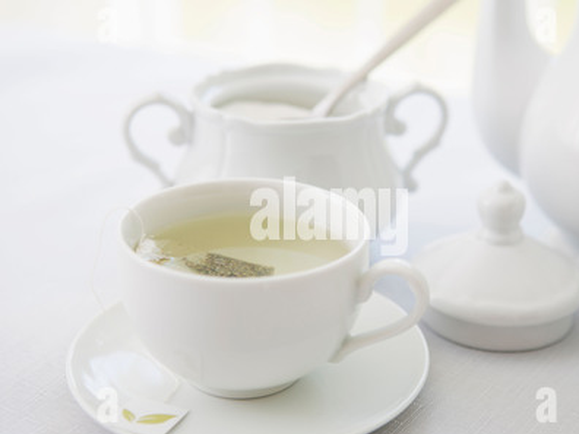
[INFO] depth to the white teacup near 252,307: 51.4 centimetres
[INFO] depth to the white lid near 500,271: 60.3 centimetres
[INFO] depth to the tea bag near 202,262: 55.6 centimetres
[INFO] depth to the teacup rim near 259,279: 51.1 centimetres
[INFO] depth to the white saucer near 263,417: 53.9 centimetres
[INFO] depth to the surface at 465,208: 74.8 centimetres
